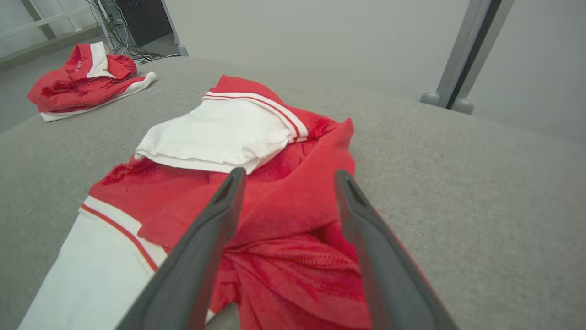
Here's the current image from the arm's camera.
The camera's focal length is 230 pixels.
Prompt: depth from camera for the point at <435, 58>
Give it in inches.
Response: 18.3 in

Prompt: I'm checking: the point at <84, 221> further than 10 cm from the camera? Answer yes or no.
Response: yes

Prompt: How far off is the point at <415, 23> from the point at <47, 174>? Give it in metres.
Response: 0.639 m

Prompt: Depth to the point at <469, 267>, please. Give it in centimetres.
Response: 13.4 cm

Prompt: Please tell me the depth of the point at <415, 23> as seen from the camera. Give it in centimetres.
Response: 44.8 cm

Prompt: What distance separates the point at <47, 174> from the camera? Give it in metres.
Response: 0.232 m

